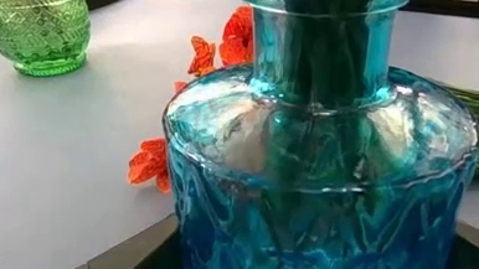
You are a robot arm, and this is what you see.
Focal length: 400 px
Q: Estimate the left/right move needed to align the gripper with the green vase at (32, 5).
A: left by 0.176 metres
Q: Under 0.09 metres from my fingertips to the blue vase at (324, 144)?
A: yes
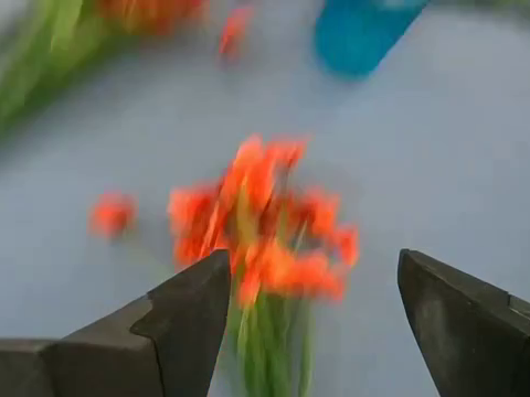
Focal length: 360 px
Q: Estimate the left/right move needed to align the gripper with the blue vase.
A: right by 0.043 metres
